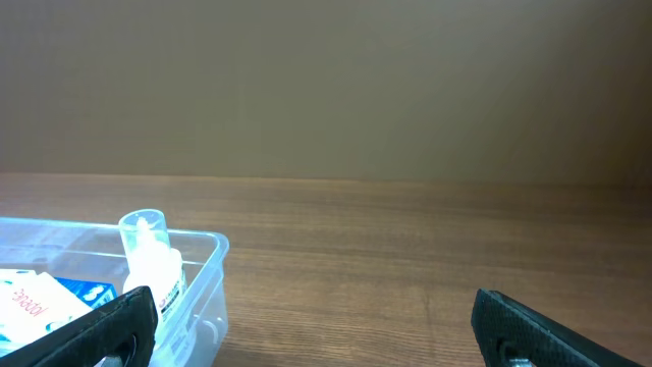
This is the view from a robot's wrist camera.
Operator: what sideways move puts the gripper in line with the container at <73, 250>?
Robot: Left by 25.7 centimetres.
Operator: Looking down the gripper's axis, how far ahead of the tips is the container at <73, 250>?
Robot: 20.3 centimetres.
